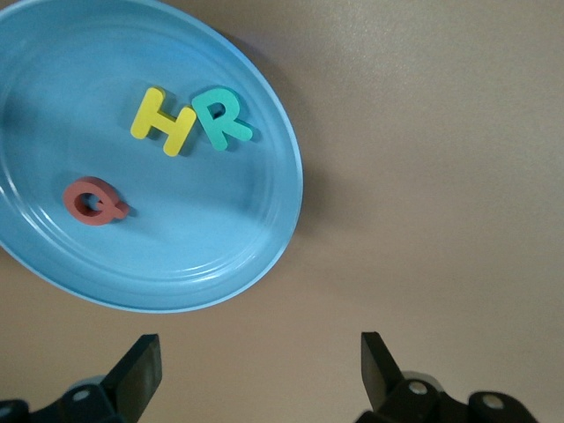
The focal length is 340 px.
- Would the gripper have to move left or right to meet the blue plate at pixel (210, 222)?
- Left
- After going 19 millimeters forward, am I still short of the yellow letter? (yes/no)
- Yes
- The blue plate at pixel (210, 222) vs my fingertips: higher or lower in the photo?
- Higher
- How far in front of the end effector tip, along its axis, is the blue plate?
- Around 76 millimeters
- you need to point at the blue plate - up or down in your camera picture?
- Up
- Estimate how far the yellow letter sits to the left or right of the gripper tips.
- Left by 64 millimeters
